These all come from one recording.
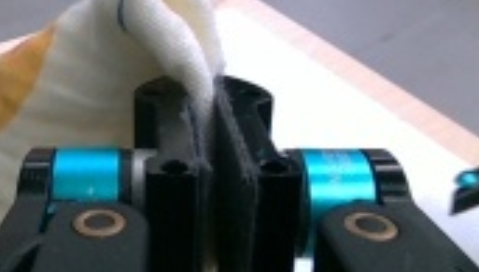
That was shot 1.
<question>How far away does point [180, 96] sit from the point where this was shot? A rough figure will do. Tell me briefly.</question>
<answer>103 mm.</answer>
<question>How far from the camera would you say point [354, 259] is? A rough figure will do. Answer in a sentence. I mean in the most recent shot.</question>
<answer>The camera is 70 mm from point [354, 259].</answer>
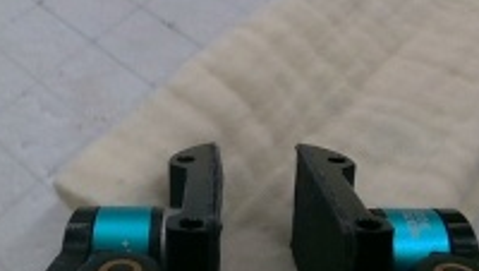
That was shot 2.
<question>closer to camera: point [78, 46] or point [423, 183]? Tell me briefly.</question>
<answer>Point [423, 183], I think.</answer>
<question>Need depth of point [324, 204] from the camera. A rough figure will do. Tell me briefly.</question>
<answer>About 81 mm from the camera.</answer>
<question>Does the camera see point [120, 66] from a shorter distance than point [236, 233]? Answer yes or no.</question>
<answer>No</answer>
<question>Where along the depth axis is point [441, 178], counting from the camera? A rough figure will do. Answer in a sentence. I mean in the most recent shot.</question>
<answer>Point [441, 178] sits about 107 mm away.</answer>
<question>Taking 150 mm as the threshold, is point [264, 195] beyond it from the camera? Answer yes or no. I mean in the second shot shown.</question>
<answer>No</answer>
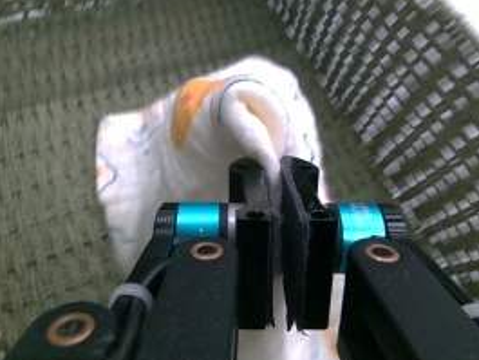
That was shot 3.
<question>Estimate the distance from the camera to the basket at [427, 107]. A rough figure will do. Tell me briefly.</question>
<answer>Estimated at 215 mm.</answer>
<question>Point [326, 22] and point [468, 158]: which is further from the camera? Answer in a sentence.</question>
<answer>Point [326, 22] sits farther back.</answer>
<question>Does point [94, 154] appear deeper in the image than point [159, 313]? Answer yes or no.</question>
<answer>Yes</answer>
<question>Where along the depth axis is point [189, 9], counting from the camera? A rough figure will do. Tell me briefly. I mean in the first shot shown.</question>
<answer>About 118 mm from the camera.</answer>
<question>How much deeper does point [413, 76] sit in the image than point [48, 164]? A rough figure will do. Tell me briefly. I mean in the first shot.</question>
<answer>Around 2242 mm deeper.</answer>
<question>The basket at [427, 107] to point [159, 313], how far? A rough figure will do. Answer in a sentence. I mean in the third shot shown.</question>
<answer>I'd say 204 mm.</answer>
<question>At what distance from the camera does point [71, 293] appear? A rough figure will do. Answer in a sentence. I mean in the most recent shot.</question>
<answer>The depth is 212 mm.</answer>
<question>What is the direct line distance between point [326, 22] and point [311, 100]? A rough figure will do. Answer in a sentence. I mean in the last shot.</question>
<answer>They're about 55 mm apart.</answer>
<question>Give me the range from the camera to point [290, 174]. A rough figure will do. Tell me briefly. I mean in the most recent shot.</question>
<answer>Somewhere near 99 mm.</answer>
